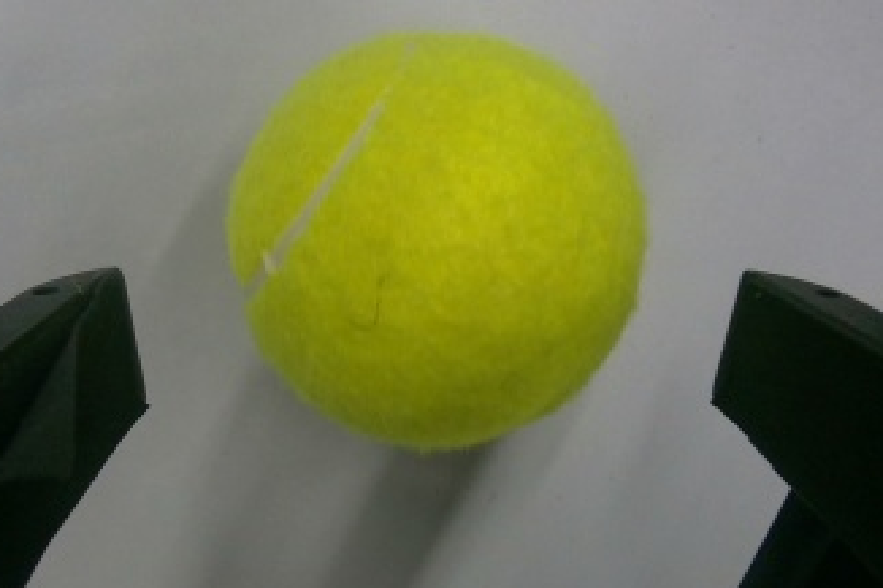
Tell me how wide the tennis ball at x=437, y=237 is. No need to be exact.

6 centimeters

